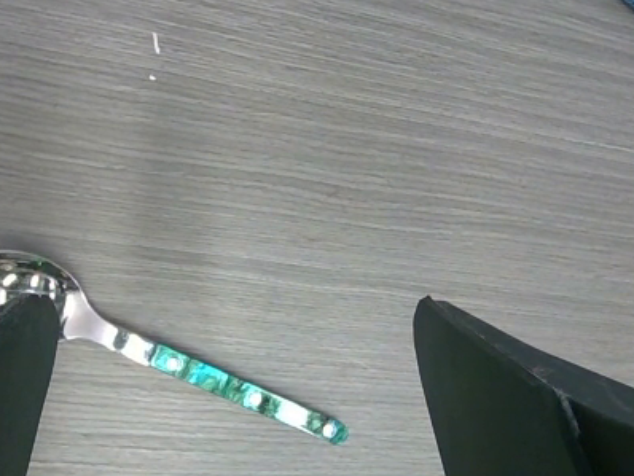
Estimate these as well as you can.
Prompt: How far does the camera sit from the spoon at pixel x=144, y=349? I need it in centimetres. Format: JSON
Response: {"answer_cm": 30}

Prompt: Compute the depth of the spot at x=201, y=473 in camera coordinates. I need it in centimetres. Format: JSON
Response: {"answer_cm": 32}

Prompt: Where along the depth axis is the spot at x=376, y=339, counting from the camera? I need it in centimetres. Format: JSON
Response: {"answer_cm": 35}

